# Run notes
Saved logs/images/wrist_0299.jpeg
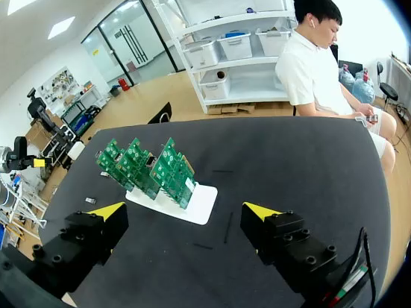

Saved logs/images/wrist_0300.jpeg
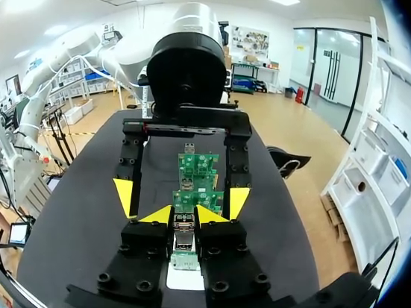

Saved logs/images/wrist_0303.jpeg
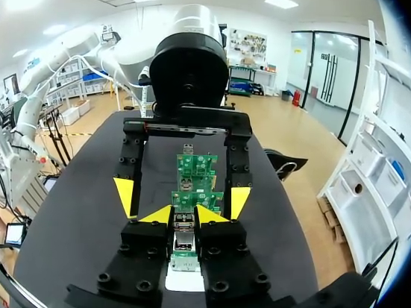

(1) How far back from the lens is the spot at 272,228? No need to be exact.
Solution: Roughly 29 centimetres from the viewpoint.
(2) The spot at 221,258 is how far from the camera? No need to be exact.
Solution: 6 centimetres from the camera.
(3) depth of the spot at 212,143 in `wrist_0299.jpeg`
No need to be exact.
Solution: 40 centimetres.
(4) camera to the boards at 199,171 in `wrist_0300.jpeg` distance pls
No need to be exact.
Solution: About 26 centimetres from the camera.
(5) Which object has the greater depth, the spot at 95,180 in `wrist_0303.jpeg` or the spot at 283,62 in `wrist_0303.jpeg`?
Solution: The spot at 283,62 in `wrist_0303.jpeg` sits farther back.
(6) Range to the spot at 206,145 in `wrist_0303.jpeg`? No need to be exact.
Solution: Estimated at 54 centimetres.
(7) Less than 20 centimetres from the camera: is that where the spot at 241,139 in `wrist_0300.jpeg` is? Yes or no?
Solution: Yes.
